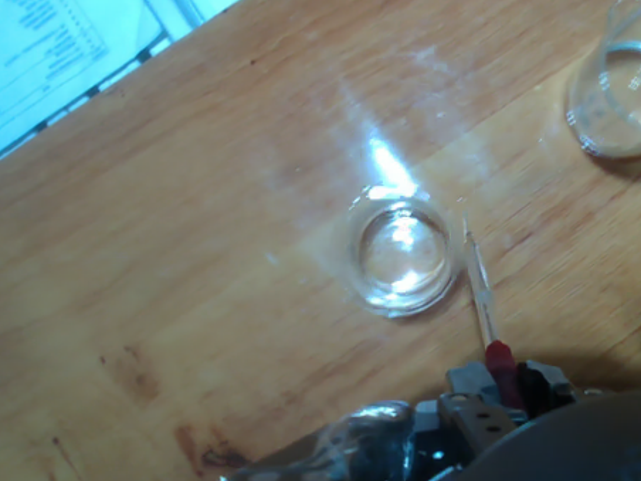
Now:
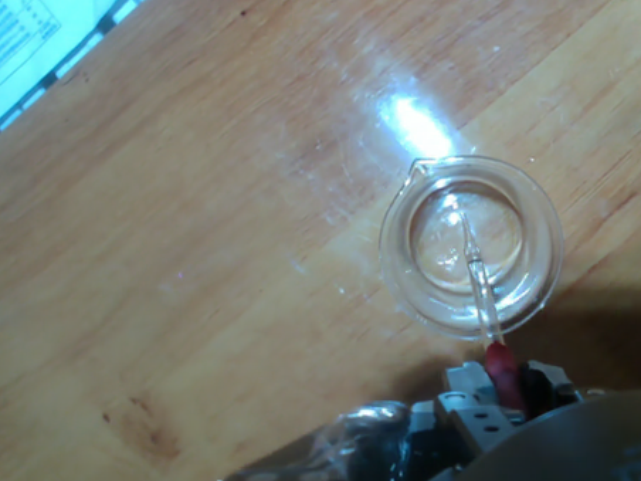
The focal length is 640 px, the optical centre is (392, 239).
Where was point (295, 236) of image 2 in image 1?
[271, 235]
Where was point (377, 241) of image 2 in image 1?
[334, 247]
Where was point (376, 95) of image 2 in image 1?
[347, 136]
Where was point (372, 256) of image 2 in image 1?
[329, 257]
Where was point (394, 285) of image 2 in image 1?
[343, 282]
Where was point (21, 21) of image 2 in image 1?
[78, 44]
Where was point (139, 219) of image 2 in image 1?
[151, 207]
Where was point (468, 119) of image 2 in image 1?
[414, 163]
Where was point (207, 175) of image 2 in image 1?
[209, 180]
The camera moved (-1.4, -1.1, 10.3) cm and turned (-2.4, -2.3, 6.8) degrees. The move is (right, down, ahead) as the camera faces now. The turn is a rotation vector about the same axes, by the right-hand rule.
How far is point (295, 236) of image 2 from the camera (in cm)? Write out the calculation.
Match in image 1: (271, 235)
Lens distortion: small
Corrected for the turn = (271, 235) rotated by (2.4, 2.3, -6.8) degrees = (296, 221)
Disparity in y = 221 - 236 = -15 px
Pixels from centre = 221 - 239 = -18 px
Depth = (focal length · move down - pixels from centre · move ahead) / disparity = (640 · (-1.1) - (-18) · 10.3) / (-15) = (-704 - (-185.4)) / (-15) = -518.6 / (-15) = 34.6 cm
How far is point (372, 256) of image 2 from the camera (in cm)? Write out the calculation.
Match in image 1: (329, 257)
Lens distortion: small
Corrected for the turn = (329, 257) rotated by (2.4, 2.3, -6.8) degrees = (356, 236)
Disparity in y = 236 - 256 = -20 px
Pixels from centre = 236 - 239 = -3 px
Depth = (focal length · move down - pixels from centre · move ahead) / disparity = (640 · (-1.1) - (-3) · 10.3) / (-20) = (-704 - (-30.9)) / (-20) = -673.1 / (-20) = 33.7 cm
